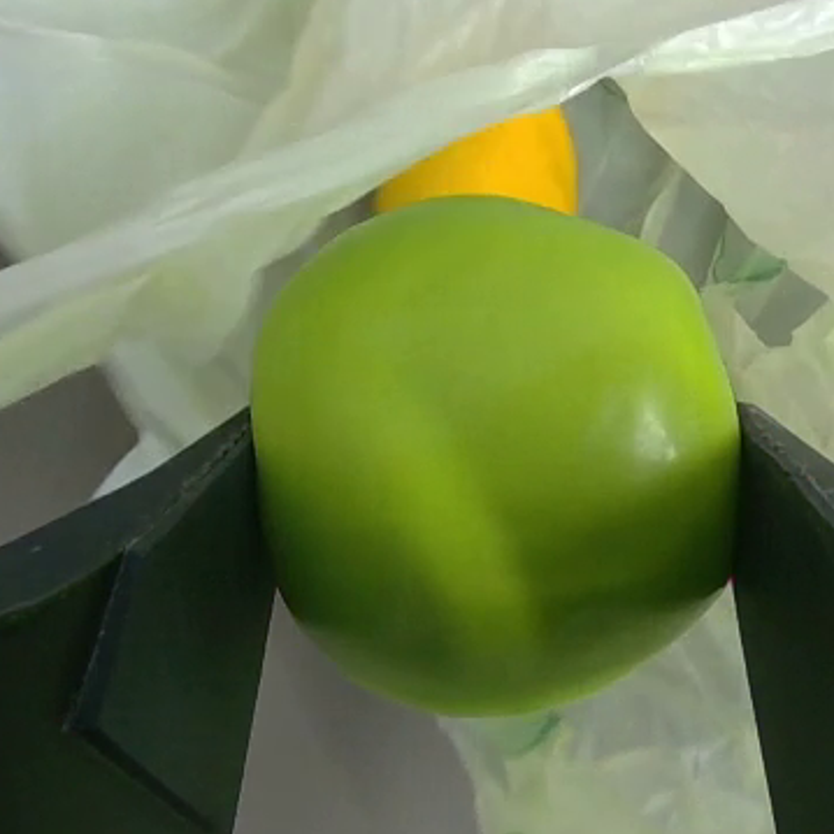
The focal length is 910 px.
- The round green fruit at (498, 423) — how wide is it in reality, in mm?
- 64 mm
